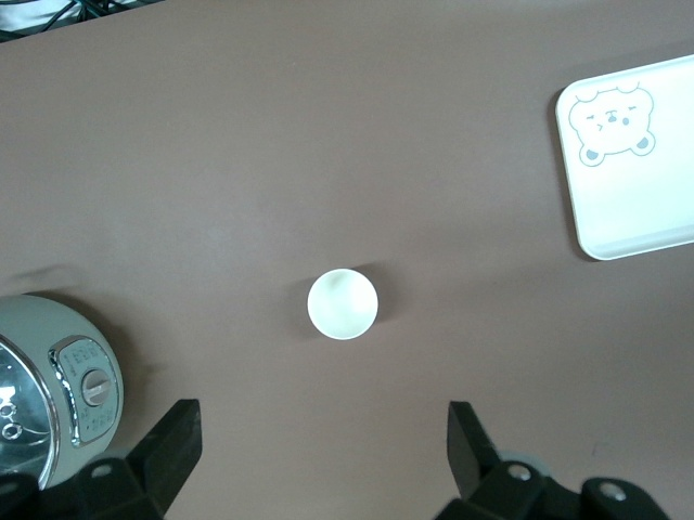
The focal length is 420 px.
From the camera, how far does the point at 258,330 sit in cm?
54.8

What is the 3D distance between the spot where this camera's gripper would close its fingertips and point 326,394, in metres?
0.403

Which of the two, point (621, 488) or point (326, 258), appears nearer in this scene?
point (621, 488)

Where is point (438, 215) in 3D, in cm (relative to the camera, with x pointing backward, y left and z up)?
(-53.0, -11.1, 6.3)

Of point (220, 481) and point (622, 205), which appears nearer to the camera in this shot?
point (622, 205)

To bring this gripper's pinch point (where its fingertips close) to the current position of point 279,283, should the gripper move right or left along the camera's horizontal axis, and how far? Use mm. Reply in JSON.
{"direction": "left", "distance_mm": 81}

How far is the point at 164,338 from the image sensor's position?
0.552 m

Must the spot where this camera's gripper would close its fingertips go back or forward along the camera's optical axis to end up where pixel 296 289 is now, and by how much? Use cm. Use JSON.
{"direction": "forward", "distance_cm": 37.8}

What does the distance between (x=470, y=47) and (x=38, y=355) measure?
1.969 feet

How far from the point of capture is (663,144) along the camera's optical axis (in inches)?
20.15

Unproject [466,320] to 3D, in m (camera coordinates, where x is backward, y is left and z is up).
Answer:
(-0.539, -0.149, -0.071)

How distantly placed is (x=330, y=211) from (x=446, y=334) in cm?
21.6

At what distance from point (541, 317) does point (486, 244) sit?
119 mm

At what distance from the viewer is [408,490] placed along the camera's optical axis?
558 millimetres

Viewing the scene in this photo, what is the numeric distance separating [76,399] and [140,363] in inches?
4.37

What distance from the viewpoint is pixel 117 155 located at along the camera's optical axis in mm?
535

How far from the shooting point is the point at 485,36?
0.512 metres

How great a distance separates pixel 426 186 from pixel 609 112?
24.0cm

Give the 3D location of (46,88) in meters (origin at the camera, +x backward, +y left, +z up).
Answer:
(-0.531, 0.388, 0.225)

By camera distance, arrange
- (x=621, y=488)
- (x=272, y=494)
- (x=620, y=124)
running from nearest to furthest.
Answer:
(x=621, y=488) → (x=620, y=124) → (x=272, y=494)

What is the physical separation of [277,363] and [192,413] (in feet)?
1.360

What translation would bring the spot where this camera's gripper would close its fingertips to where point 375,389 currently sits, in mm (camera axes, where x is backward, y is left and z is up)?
(-385, -43, -101)

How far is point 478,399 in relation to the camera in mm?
546

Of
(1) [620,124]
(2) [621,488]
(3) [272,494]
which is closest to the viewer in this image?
(2) [621,488]

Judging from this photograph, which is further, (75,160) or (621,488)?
(75,160)

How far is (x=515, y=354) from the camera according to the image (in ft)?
1.772

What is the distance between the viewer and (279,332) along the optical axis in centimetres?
54.7
